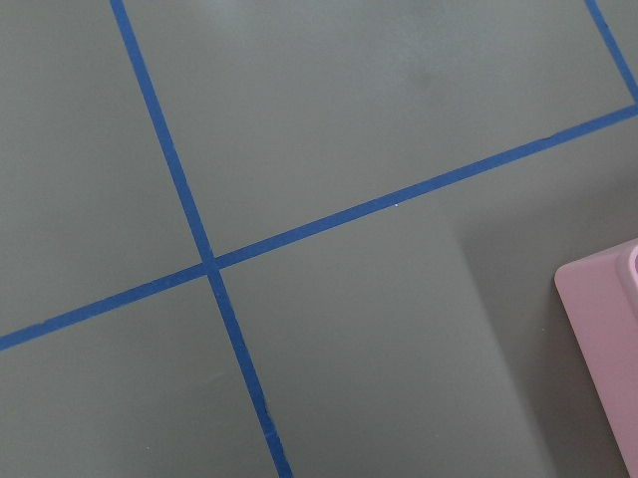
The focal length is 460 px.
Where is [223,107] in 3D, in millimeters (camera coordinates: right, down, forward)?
(-80, -112, 387)

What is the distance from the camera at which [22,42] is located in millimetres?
382

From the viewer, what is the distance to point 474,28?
41.0 centimetres

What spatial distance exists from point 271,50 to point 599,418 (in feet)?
1.348

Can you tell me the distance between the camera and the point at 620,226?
39.8 centimetres

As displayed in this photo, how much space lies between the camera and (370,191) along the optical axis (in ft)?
1.269

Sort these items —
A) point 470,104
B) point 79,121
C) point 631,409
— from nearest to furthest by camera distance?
point 631,409
point 79,121
point 470,104

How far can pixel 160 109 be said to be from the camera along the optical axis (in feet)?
1.258

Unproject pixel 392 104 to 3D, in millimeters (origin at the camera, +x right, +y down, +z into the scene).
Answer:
(63, -118, 397)

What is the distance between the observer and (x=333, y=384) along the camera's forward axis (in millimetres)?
366

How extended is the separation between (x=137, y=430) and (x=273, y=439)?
104mm

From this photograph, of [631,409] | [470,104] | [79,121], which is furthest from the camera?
[470,104]

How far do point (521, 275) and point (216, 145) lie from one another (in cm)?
27.6

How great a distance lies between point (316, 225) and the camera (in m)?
0.380

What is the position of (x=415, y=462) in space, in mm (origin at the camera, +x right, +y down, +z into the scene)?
(75, 174, 363)

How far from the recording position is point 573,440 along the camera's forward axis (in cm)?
37.3

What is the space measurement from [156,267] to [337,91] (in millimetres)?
210

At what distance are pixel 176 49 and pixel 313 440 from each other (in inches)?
13.37

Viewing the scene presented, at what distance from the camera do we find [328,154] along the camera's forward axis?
388 millimetres

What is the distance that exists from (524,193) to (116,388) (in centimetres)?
36.8

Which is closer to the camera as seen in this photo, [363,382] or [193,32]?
[363,382]
